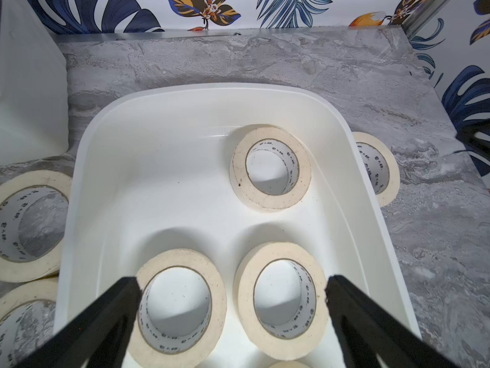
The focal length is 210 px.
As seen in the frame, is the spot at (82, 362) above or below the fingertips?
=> below
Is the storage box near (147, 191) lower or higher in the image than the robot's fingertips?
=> higher
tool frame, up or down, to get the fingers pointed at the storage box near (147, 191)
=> down
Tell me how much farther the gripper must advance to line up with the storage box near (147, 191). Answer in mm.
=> about 190 mm
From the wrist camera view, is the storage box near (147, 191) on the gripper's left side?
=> yes
